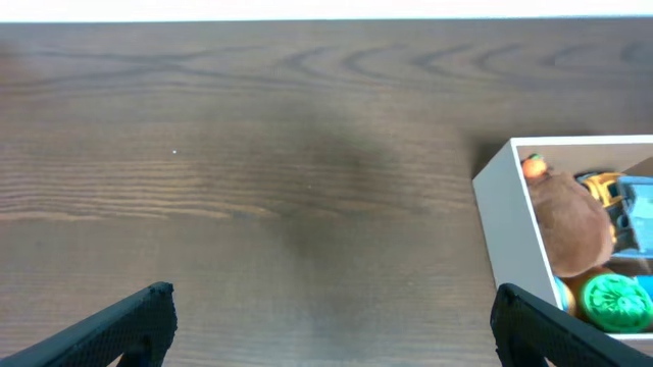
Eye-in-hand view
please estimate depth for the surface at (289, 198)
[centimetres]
Approx. 41.4 cm
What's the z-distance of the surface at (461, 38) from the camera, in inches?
Approx. 21.0 in
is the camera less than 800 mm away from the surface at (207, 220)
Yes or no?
Yes
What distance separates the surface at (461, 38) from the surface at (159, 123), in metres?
Approx. 0.482 m
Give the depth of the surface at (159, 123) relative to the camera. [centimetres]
Approx. 46.1 cm
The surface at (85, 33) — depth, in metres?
Approx. 0.537 m
